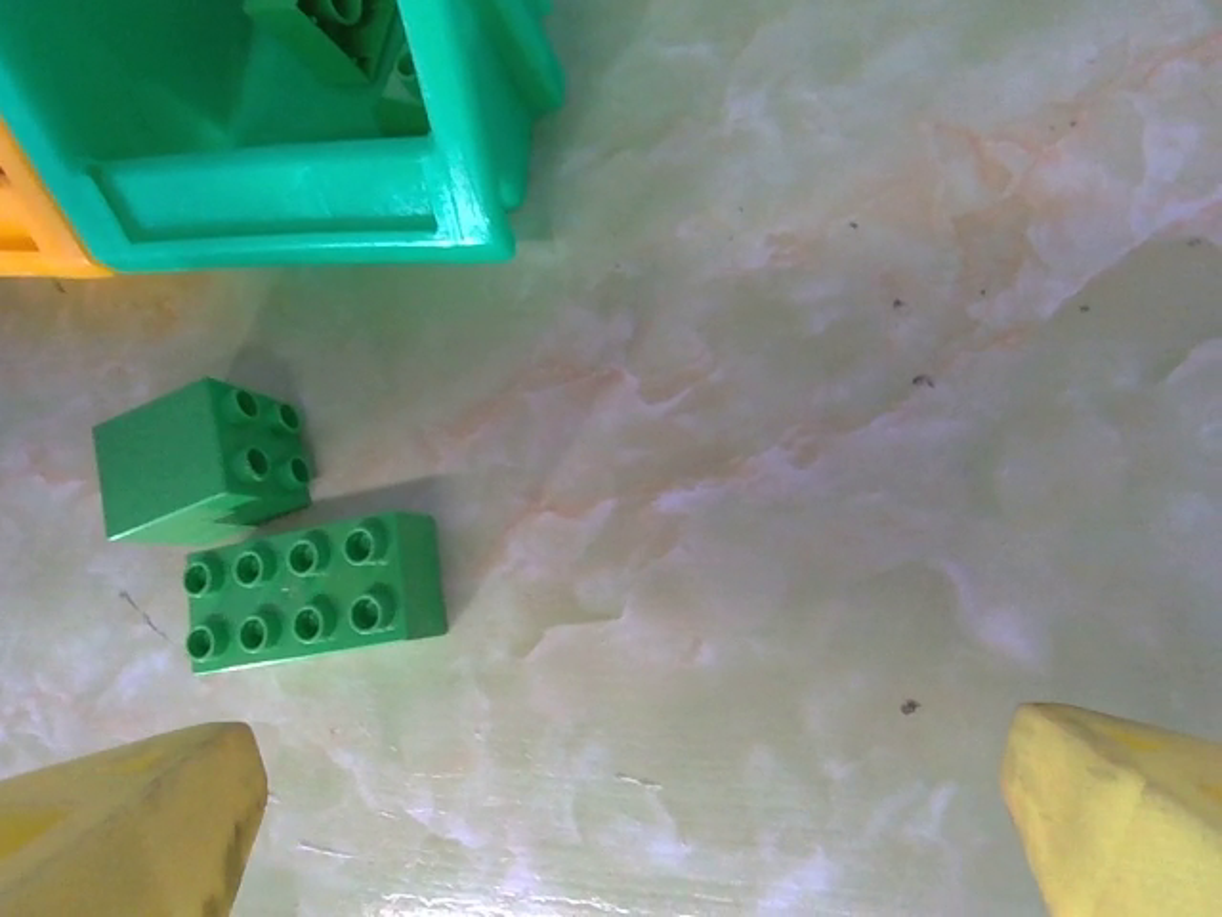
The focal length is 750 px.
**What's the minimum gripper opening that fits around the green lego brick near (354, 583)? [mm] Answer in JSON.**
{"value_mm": 31}

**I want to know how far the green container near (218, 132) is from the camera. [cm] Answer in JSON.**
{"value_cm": 22.5}

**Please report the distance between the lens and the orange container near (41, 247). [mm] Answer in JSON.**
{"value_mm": 201}

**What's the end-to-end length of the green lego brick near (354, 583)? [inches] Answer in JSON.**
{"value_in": 2.6}

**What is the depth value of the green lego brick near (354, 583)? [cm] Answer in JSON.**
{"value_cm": 17.9}

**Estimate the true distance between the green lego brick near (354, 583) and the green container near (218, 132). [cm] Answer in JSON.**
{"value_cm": 15.0}

